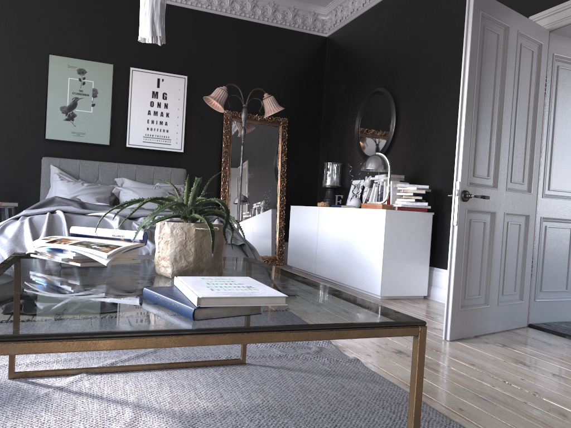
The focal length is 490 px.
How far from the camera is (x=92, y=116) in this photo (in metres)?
6.40

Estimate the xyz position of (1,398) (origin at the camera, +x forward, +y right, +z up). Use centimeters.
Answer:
(196, -113, -69)

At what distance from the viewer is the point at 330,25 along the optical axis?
293 inches

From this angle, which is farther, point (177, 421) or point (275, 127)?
point (275, 127)

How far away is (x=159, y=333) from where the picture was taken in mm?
996

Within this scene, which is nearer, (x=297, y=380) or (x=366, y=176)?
(x=297, y=380)

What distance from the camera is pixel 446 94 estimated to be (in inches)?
197

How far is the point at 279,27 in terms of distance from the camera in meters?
7.34

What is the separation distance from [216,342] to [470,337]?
2.92 metres

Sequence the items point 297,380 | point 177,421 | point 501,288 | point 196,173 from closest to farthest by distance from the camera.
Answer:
point 177,421 < point 297,380 < point 501,288 < point 196,173

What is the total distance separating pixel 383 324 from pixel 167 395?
1266 mm

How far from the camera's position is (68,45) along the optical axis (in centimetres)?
630

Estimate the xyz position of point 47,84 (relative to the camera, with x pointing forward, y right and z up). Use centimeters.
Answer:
(619, -298, 174)

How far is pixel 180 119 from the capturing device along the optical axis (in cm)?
683

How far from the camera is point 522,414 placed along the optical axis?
2138 millimetres

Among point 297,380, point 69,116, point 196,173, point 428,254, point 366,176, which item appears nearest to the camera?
point 297,380

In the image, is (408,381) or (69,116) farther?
(69,116)

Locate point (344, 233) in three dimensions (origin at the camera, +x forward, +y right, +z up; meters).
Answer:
(5.49, 0.66, -0.10)

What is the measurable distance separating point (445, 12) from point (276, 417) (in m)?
4.61

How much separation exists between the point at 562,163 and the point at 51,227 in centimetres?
421

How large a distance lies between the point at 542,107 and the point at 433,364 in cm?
235

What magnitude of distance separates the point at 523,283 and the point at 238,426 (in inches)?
115

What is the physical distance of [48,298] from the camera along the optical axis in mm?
1236
